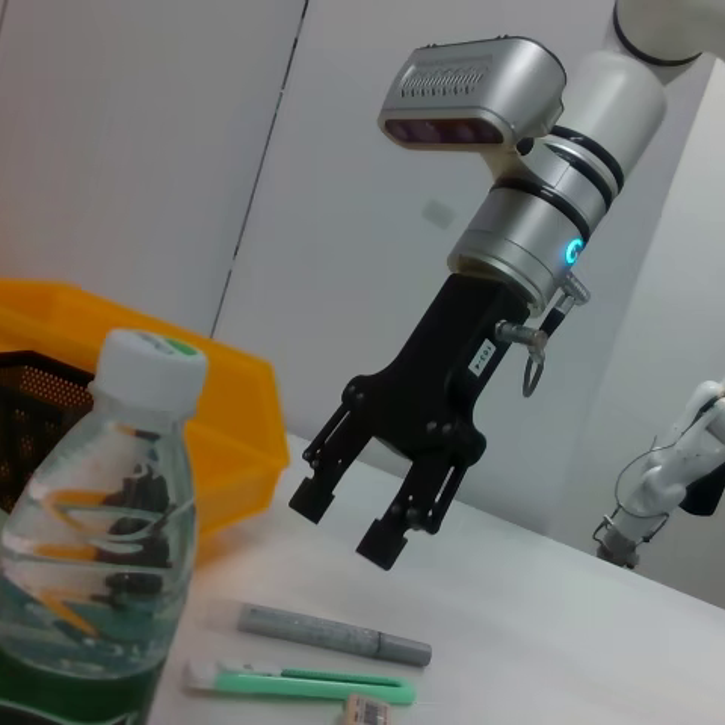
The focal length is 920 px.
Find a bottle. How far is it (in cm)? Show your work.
Pixel: (88, 585)
Opposite edges: (10, 518), (192, 560)
Apparent size = √((192 - 10)² + (560 - 518)²) = 187 px
True size ≈ 5.5 cm
Depth = focal length × true size / apparent size = 920 × 5.5 / 187 = 27.1 cm
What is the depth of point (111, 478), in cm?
27.0
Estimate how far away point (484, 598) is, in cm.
65.5
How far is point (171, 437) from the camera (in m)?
0.280
